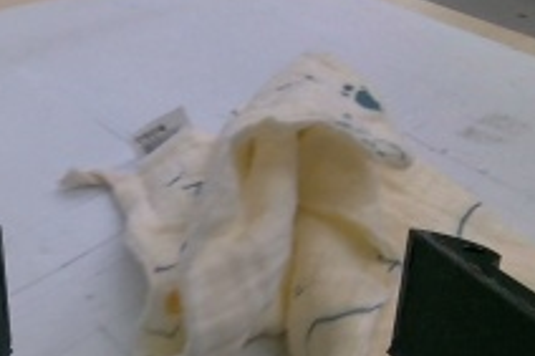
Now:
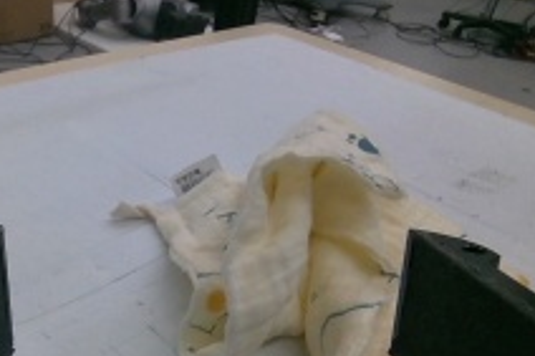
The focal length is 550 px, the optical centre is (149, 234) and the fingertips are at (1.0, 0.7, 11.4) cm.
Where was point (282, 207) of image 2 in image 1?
[259, 184]
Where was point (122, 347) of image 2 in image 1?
out of view
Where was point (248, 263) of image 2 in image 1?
[214, 266]
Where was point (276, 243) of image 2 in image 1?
[250, 237]
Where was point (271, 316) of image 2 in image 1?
[243, 331]
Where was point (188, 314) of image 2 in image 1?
[143, 316]
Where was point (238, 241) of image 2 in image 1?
[201, 237]
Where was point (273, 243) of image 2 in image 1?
[247, 236]
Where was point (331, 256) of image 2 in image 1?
[320, 238]
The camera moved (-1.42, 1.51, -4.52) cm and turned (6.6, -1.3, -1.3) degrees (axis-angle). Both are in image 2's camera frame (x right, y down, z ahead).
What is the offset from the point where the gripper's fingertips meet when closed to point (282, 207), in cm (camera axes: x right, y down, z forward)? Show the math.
In image 1: (259, 184)
Lens distortion: small
Corrected for the turn = (259, 184) rotated by (-6.6, 1.3, 1.3) degrees = (272, 250)
Shift in y = 250 − 207 = 43 px
Pixels from centre = 250 − 234 = 16 px
Depth = (focal length × move down − pixels from centre × move ahead) / shift = (550 × 1.51 − 16 × (-4.52)) / 43 = (830.5 − (-72.32)) / 43 = 902.82 / 43 = 21.0 cm
Right of the camera = (x − centre x) × depth / focal length = (282 − 149) × 21.0 / 550 = 5.1 cm
Down from the camera = (y − centre y) × depth / focal length = (207 − 234) × 21.0 / 550 = -1.0 cm
From the fingertips = (right, down, depth) − fingertips = (5.1, -1.0, 21.0) − (1.0, 0.7, 11.4) = (4.1, -1.7, 9.6) cm
Between the fingers? no
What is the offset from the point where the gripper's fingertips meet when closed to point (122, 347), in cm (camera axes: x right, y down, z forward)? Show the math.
In image 1: out of view, so can't triangulate
Depth ≈ 22.3 cm
Right of the camera = (x − centre x) × depth / focal length = (122 − 149) × 22.3 / 550 = -1.1 cm
Down from the camera = (y − centre y) × depth / focal length = (347 − 234) × 22.3 / 550 = 4.6 cm
From the fingertips = (right, down, depth) − fingertips = (-1.1, 4.6, 22.3) − (1.0, 0.7, 11.4) = (-2.1, 3.9, 10.9) cm
Between the fingers? no
